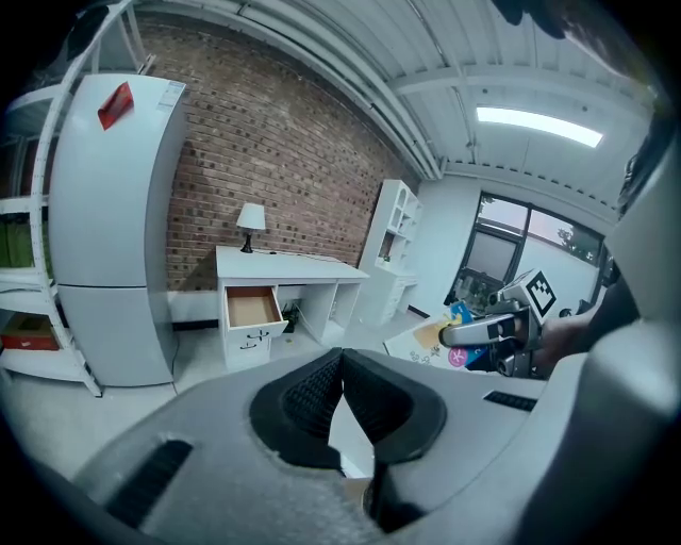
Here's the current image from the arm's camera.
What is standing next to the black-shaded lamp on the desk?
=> The lamp on the desk has a white shade, not a black one, and nothing else is clearly standing next to it.
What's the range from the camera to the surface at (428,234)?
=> 9.0 feet.
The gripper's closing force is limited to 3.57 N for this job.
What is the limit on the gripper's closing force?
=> The gripper's closing force is limited to 3.57 N.
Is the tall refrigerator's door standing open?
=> No, it is closed.
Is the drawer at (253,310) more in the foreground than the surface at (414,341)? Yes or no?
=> No.
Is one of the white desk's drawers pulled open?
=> Yes, a drawer of the white desk is pulled open.
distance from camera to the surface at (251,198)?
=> 3.8 feet.
